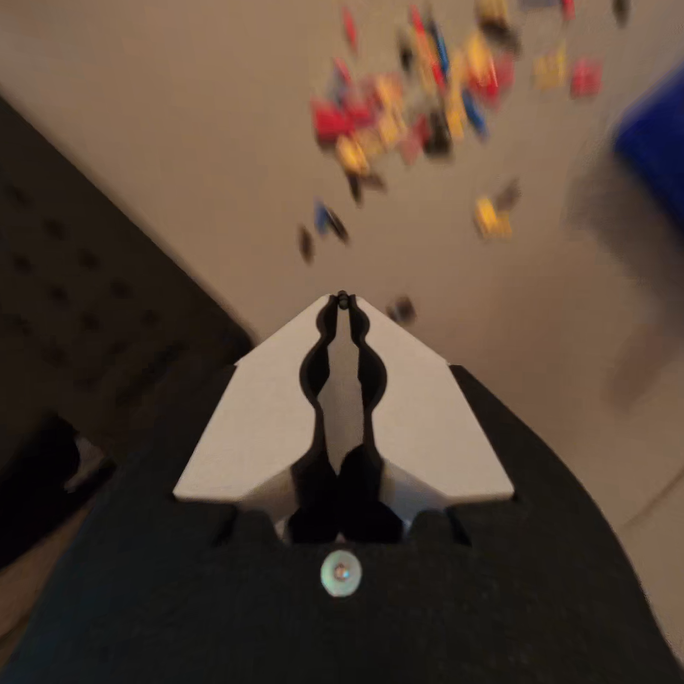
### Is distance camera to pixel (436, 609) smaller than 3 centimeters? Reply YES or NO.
NO

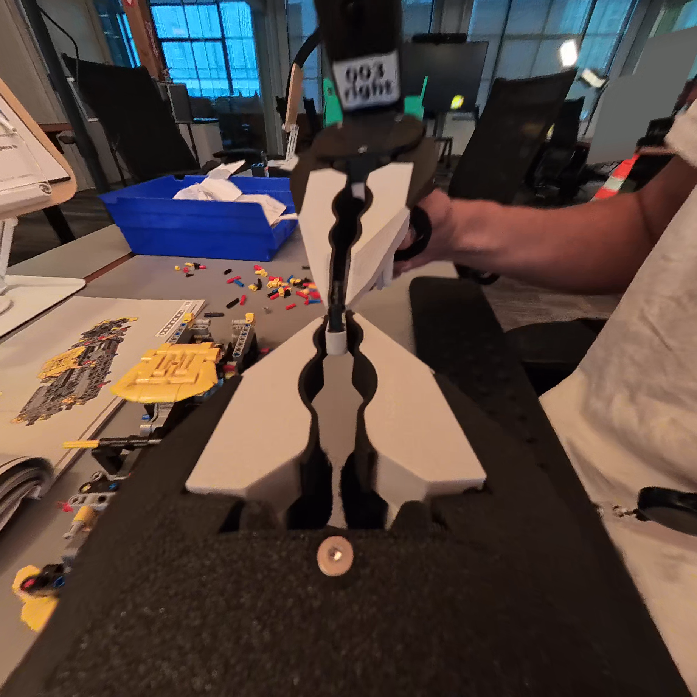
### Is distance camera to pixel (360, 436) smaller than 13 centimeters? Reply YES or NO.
YES

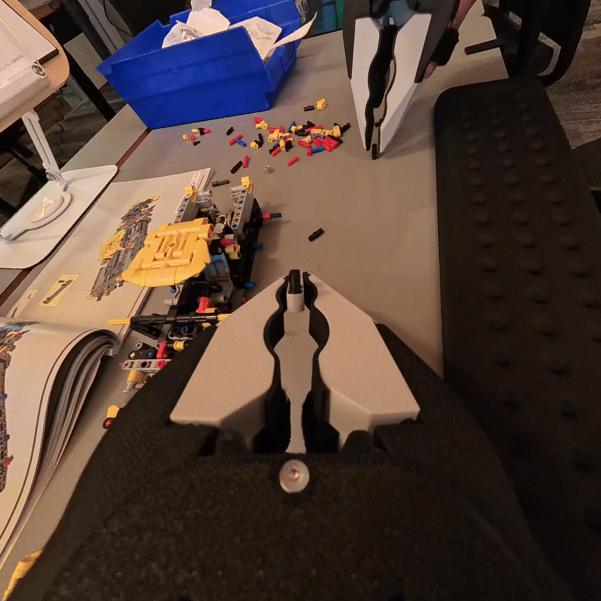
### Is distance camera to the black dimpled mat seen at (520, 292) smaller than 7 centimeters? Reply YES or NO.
NO

